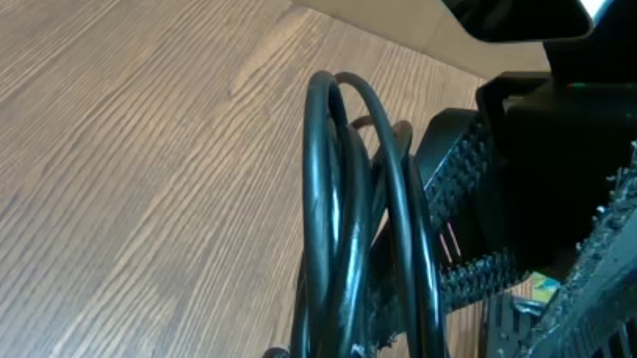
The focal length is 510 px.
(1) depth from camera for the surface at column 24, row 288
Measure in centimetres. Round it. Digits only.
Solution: 44
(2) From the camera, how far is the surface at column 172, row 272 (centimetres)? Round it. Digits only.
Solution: 49
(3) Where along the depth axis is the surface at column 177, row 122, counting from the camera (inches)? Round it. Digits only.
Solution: 24
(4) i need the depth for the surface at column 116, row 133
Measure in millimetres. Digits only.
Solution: 576
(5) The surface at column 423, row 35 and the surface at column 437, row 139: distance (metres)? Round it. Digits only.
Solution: 0.69
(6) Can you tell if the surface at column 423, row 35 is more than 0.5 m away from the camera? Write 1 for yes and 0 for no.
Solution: 1
